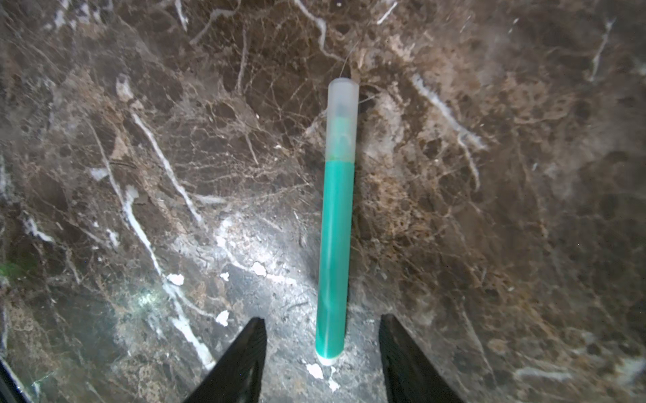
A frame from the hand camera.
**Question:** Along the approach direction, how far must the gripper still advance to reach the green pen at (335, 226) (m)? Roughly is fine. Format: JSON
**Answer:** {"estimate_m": 0.03}

